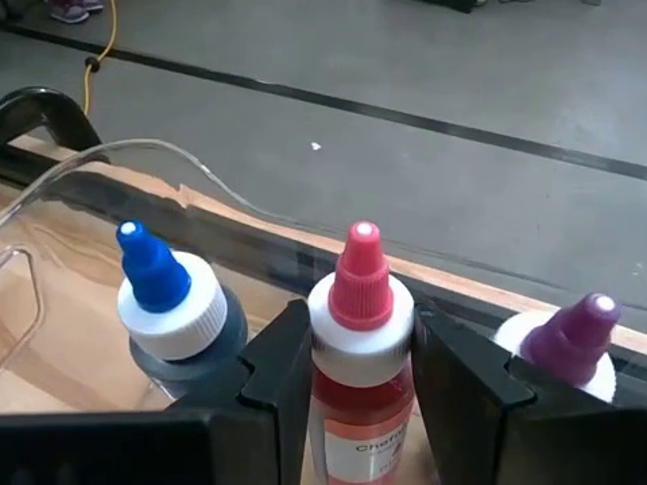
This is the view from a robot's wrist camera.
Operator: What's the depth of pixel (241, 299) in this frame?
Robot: Approximately 0.231 metres
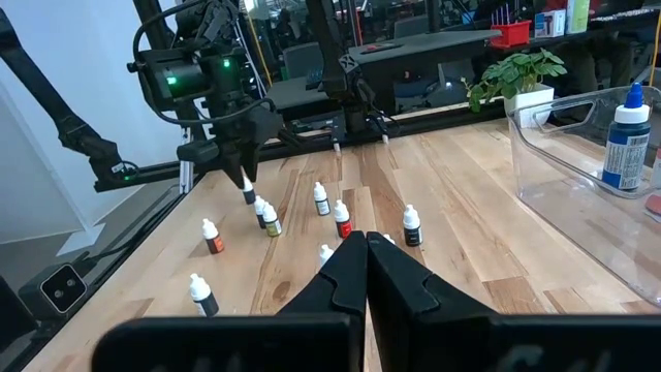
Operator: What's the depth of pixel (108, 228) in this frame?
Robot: Approximately 2.447 metres
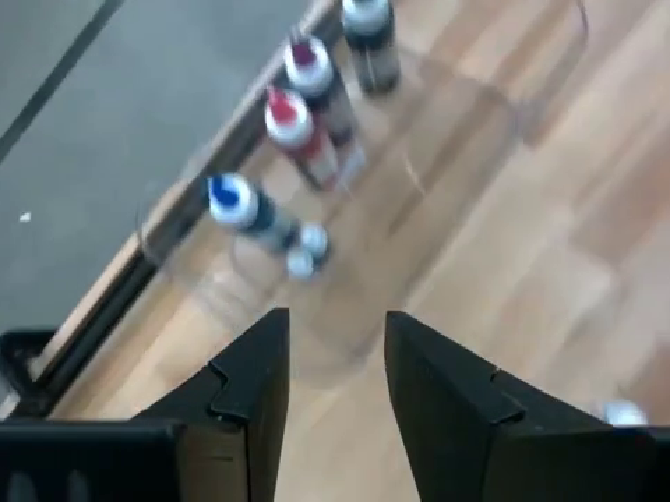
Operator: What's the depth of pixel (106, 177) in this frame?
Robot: Approximately 1.404 metres
